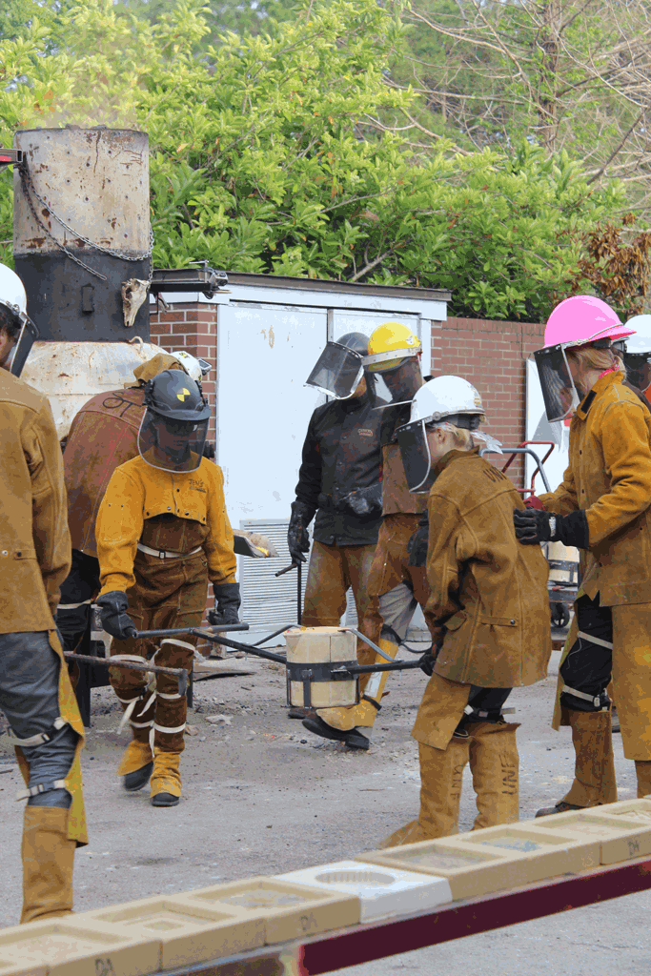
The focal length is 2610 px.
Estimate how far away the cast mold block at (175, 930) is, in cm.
462.9
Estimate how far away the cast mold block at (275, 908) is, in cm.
482.8
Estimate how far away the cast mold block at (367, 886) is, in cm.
503.5
